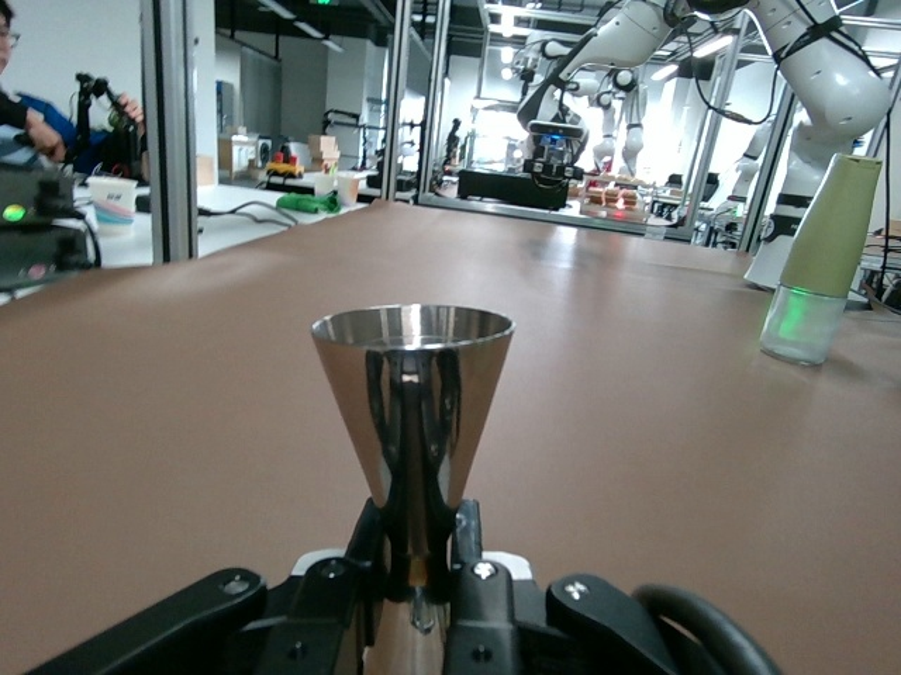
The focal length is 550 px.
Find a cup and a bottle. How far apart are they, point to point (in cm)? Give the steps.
Cup: at (413, 402), depth ≈ 11.0 cm
Bottle: at (821, 260), depth ≈ 60.2 cm
Offset across the image ≈ 42.9 cm
Depth offset = 60.2 - 11.0 = 49.2 cm
Total distance = √(offset across the image² + depth offset²) = √(42.9² + 49.2²) = 65.3 cm
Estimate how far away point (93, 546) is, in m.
0.24
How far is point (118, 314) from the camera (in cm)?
51.2
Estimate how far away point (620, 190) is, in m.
2.55
